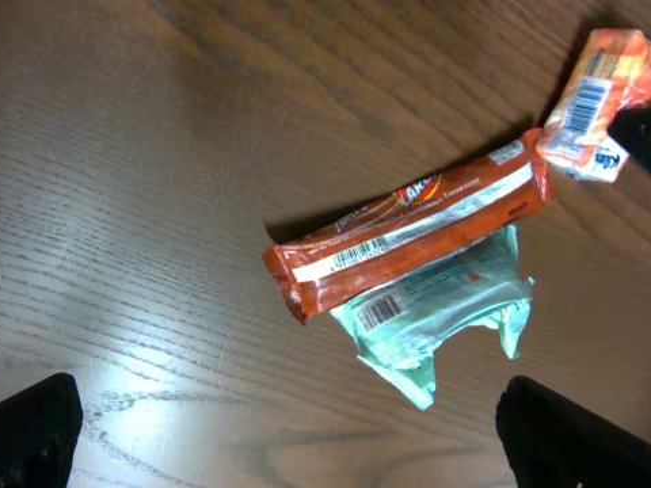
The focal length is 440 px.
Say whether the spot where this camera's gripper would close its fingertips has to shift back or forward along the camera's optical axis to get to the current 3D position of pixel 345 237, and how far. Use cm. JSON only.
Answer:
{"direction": "forward", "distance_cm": 14.6}

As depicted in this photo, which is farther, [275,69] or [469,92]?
[469,92]

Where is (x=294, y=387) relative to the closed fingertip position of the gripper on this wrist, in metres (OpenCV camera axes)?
(-0.011, 0.059, 0.191)

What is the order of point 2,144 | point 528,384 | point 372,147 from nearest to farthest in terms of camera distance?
point 528,384, point 2,144, point 372,147

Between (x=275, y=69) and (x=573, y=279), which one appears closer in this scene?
(x=275, y=69)

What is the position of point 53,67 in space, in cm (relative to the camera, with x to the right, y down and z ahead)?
(-12.5, -8.2, 19.2)

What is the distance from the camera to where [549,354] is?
1.128ft

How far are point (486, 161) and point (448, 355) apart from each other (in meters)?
0.137

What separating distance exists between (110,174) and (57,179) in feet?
0.083

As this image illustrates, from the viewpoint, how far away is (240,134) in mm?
226

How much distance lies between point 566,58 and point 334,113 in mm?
145

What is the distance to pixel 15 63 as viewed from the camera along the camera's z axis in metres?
0.187

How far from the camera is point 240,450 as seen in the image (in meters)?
0.290

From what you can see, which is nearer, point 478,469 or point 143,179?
point 143,179

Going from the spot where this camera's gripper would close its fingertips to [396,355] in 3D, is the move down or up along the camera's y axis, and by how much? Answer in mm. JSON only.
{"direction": "down", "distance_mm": 27}

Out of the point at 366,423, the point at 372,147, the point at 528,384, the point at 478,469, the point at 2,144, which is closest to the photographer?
the point at 528,384

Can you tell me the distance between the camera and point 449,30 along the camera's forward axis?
24.3 cm

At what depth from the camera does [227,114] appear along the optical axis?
221mm

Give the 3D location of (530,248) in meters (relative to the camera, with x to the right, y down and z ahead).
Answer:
(0.136, 0.003, 0.306)

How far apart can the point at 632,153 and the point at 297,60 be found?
195 millimetres

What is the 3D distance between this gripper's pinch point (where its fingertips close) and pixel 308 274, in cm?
14.5

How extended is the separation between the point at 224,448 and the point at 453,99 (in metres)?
0.259

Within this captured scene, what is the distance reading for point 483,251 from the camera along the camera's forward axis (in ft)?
0.885

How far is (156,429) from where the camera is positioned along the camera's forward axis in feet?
0.873

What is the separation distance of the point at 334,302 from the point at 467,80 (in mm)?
146

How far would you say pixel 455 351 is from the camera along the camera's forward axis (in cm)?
31.6

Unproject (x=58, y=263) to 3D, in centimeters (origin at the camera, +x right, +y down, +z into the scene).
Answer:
(-14.0, 1.0, 21.9)
